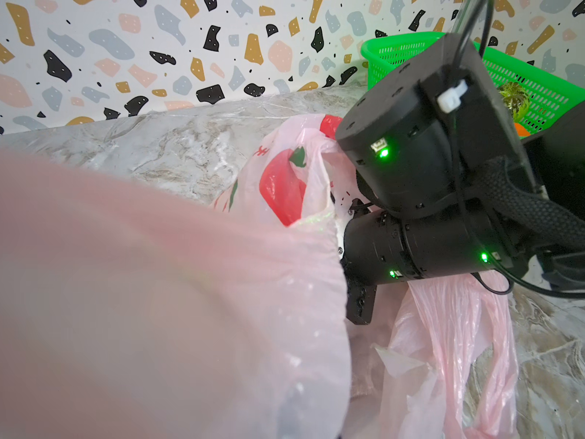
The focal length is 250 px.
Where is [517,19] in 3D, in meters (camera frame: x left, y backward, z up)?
(-0.510, -0.555, 0.421)

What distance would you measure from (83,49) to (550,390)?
777mm

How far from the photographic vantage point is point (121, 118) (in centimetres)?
50.1

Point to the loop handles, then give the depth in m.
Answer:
(457, 342), 0.183 m

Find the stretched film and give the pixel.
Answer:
[146, 285]

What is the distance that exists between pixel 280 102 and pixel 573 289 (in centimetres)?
54.5

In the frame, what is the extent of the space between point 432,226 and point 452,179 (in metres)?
0.031

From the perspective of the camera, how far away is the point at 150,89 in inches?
20.58

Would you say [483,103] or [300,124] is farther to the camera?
[300,124]

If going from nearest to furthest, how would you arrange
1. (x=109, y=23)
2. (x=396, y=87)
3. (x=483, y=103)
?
(x=483, y=103), (x=396, y=87), (x=109, y=23)

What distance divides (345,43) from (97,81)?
0.524 m

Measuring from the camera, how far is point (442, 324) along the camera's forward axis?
0.625 ft

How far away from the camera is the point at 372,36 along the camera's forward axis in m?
0.611

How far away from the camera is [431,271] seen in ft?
0.497

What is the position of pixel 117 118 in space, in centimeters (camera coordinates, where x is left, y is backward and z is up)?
(33.8, -50.1, 18.2)

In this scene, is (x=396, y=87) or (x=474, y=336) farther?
(x=474, y=336)

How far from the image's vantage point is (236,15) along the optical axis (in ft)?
1.623

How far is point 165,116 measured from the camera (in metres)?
0.512

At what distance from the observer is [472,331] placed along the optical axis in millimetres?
181
